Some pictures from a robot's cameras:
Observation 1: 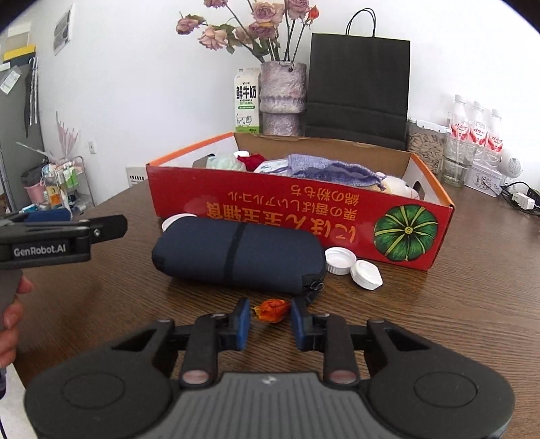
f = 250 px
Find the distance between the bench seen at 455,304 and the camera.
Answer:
0.175 metres
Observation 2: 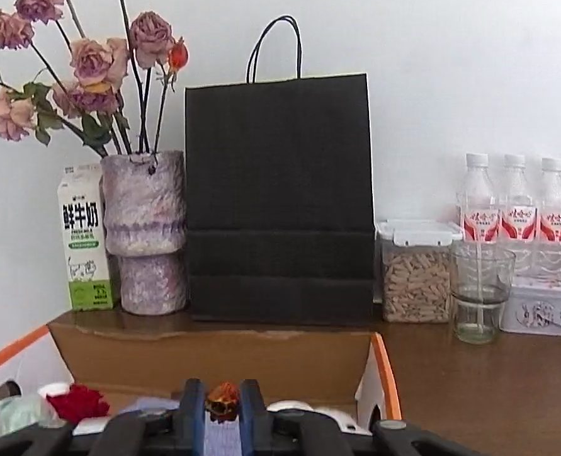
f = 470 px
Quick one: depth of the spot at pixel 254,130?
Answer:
0.615 metres
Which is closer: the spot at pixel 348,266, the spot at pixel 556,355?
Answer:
the spot at pixel 556,355
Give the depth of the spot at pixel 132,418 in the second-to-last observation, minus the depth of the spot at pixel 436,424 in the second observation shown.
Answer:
-0.333 metres
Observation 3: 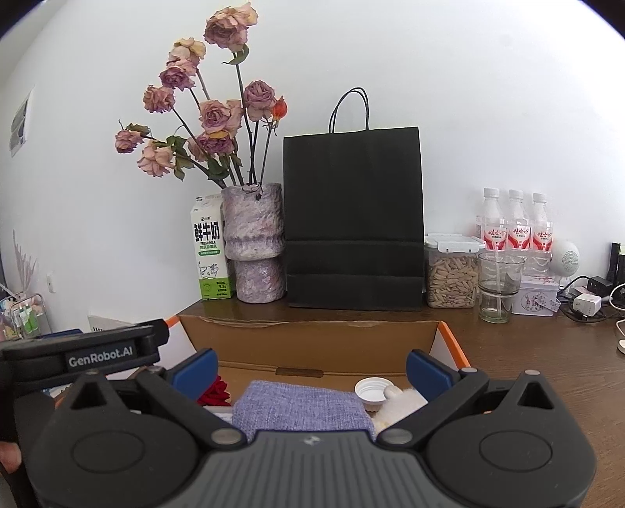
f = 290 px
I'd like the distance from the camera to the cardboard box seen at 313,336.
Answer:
0.328 metres
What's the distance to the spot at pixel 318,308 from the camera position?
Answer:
0.555 metres
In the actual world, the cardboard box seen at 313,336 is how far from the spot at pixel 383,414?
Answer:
0.146 metres
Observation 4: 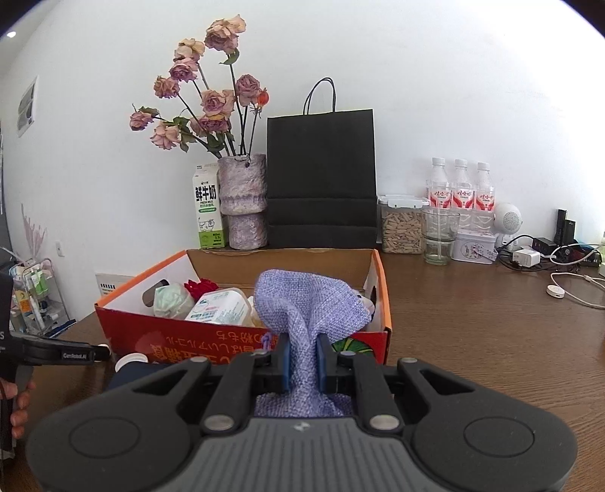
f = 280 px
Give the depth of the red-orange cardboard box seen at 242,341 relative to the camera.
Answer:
0.235 metres
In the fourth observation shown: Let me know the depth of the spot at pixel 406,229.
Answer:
0.596 metres
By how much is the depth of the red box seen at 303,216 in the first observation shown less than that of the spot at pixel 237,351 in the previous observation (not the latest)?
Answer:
0.127 metres
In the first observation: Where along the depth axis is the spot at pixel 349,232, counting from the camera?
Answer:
0.219 metres
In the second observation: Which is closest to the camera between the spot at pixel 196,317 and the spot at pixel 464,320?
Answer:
the spot at pixel 464,320
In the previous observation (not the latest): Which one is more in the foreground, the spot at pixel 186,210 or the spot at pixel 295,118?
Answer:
the spot at pixel 295,118
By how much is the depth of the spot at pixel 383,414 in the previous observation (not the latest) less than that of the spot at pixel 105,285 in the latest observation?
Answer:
0.907 metres
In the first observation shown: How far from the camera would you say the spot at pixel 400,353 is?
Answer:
0.062 metres
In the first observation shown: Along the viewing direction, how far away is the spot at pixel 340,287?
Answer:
0.200 metres
